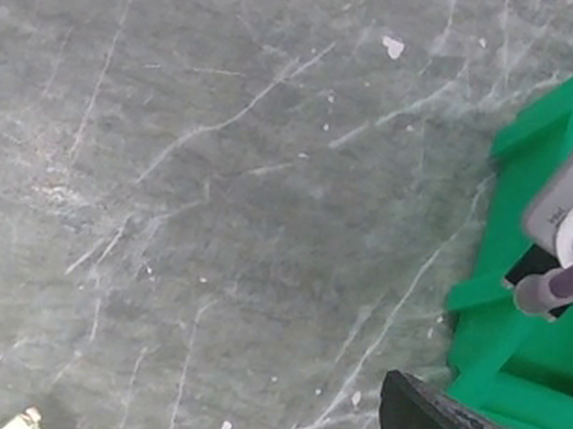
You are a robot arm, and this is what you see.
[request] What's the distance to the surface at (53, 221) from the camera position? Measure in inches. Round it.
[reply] 14 in from the camera.
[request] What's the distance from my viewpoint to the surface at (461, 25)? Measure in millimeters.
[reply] I'd estimate 432 mm.
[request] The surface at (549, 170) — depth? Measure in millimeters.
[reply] Somewhere near 341 mm.
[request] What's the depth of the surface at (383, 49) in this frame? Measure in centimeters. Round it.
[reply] Estimated at 41 cm.
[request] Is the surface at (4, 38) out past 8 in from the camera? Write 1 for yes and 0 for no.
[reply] 1
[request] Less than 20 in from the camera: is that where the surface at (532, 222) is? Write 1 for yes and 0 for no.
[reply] 1
